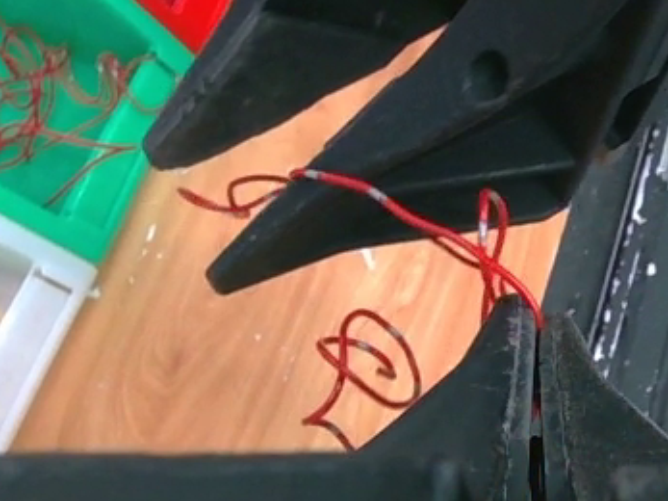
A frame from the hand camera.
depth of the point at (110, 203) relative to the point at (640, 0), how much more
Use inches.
12.7
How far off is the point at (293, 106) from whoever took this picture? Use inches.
7.7
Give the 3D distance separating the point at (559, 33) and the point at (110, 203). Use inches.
13.7
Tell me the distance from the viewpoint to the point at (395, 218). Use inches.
7.0
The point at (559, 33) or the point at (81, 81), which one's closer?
point at (559, 33)
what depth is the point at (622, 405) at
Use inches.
3.7
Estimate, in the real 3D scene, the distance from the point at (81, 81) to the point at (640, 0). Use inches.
16.3
